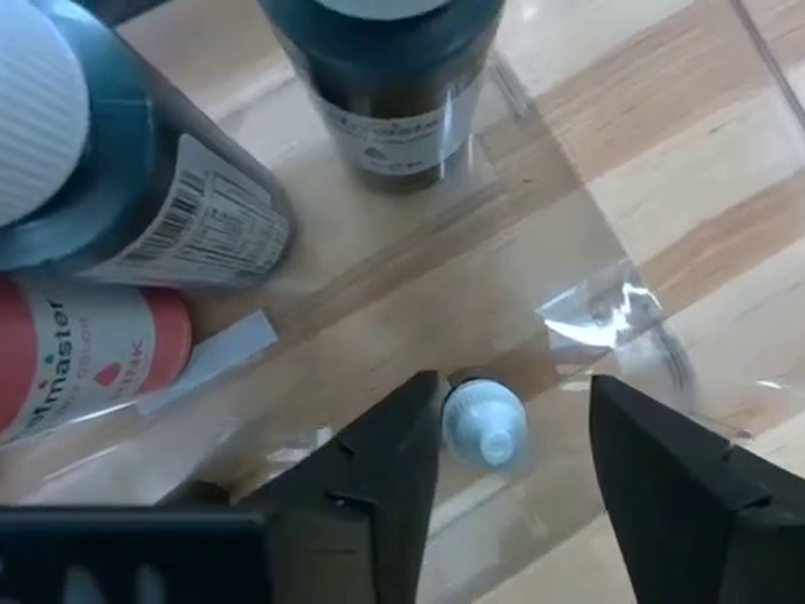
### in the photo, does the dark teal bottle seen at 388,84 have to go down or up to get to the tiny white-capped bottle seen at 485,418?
down

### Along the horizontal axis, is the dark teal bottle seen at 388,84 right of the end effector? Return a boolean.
false

